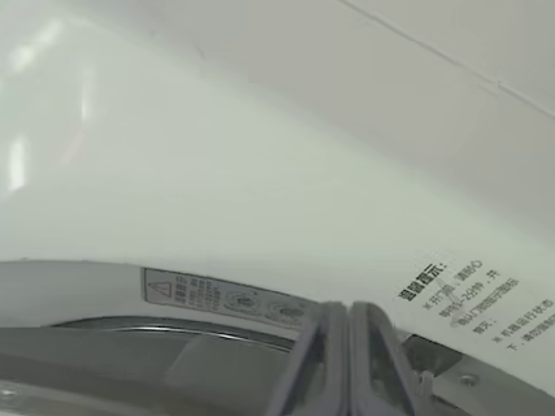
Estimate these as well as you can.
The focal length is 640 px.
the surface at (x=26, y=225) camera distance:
19.0 centimetres.
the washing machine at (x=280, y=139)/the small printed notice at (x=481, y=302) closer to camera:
The washing machine.
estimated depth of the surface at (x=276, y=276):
16.4 centimetres.
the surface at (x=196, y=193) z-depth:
15.9 centimetres.
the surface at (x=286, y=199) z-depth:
15.1 centimetres.
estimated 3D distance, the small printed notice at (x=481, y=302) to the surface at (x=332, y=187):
5.0 centimetres.
